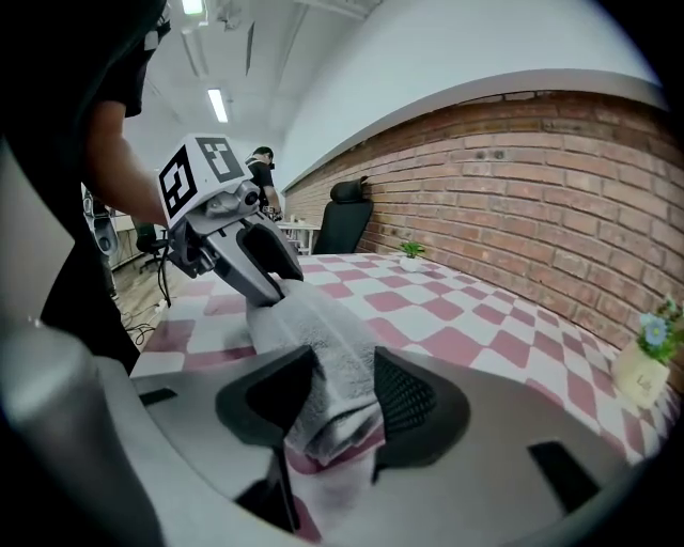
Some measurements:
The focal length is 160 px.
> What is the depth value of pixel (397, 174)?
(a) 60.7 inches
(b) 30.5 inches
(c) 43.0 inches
(b) 30.5 inches
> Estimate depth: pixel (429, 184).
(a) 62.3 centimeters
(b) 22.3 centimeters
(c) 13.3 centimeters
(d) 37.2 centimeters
(a) 62.3 centimeters
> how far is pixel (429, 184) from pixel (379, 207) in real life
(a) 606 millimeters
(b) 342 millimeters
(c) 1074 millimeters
(b) 342 millimeters
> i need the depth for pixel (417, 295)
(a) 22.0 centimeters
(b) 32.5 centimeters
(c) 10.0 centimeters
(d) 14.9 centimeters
(b) 32.5 centimeters
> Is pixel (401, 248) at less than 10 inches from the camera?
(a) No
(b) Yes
(a) No
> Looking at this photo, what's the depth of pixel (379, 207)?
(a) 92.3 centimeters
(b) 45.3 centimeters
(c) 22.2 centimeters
(a) 92.3 centimeters
